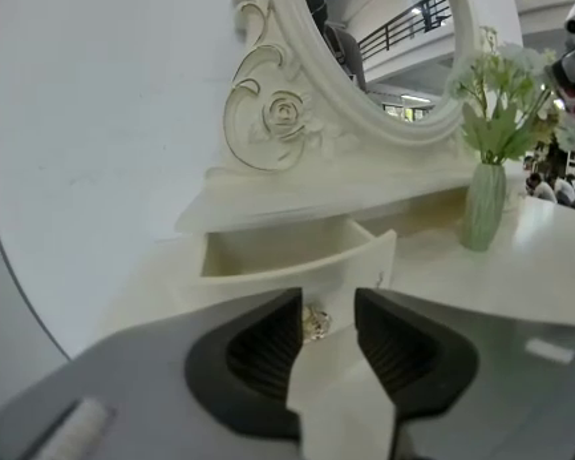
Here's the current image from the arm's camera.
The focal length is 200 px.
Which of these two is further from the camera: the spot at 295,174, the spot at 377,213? The spot at 377,213.
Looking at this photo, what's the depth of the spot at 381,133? Around 275 mm.
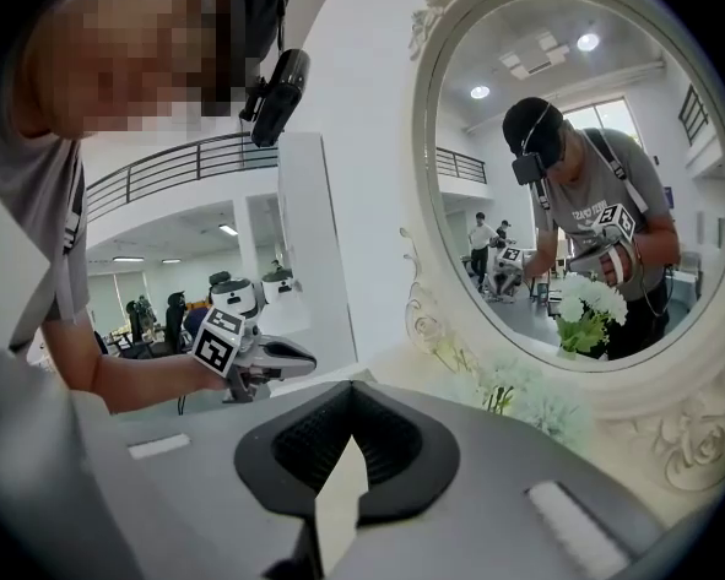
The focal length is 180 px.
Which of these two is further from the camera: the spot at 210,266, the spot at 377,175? The spot at 210,266.
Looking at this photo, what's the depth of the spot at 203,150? Around 2187 mm.
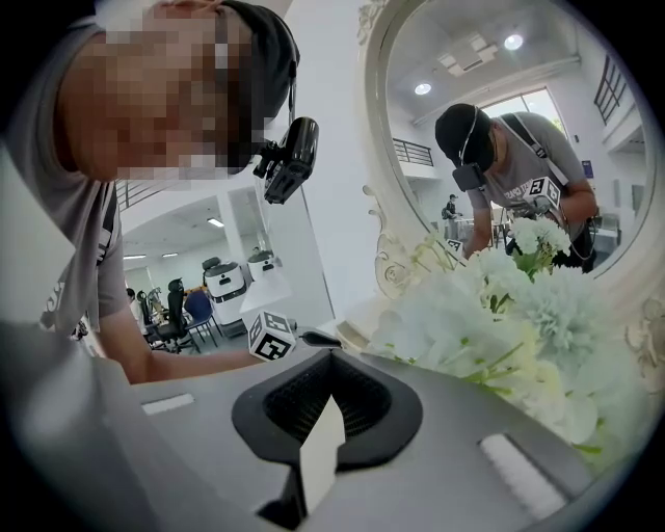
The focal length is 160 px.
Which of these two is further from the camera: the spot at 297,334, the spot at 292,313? The spot at 292,313.
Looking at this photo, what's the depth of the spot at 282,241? Around 992 mm.
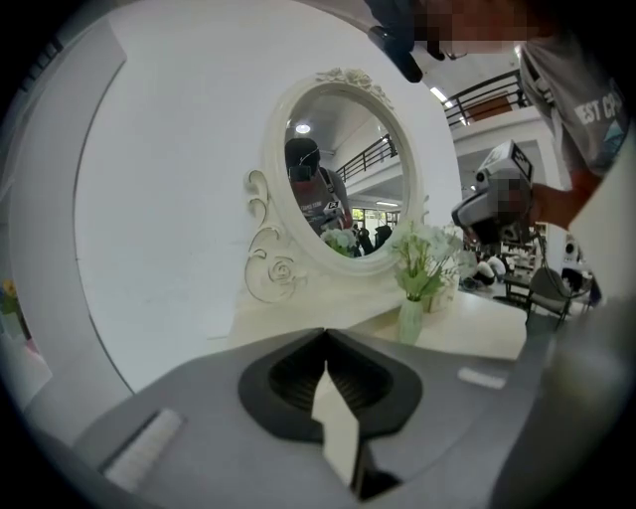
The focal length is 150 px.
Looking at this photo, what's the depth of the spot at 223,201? Around 274 mm.
